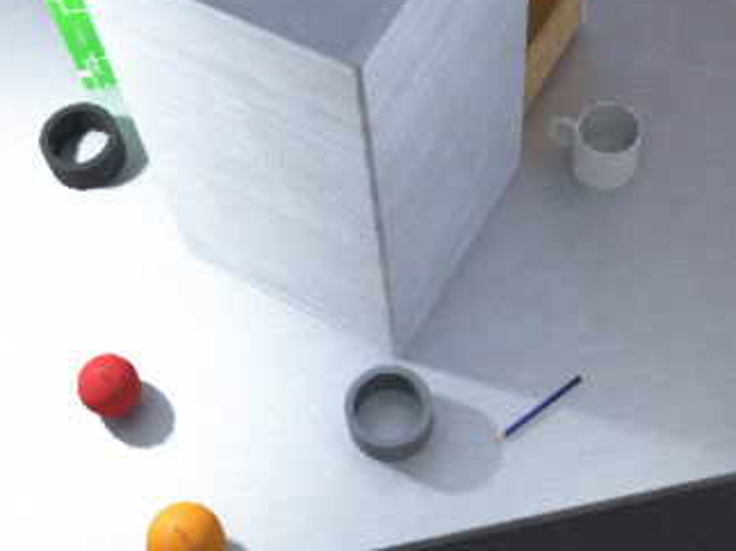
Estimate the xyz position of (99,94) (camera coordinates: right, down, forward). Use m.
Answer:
(-0.345, -0.233, 1.742)

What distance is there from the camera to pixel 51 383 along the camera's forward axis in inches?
61.58

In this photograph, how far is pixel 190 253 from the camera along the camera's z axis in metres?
1.621

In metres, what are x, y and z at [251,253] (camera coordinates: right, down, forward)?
(-0.129, -0.024, 1.509)

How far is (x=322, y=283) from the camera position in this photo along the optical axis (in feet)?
4.823

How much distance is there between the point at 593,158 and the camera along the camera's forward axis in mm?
1571

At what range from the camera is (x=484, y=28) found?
128.6 cm

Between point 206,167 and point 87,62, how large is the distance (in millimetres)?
407

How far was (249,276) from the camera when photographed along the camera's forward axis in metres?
1.576

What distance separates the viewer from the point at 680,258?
5.176 ft

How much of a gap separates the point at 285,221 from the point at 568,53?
1.707ft

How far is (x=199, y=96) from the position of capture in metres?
1.237
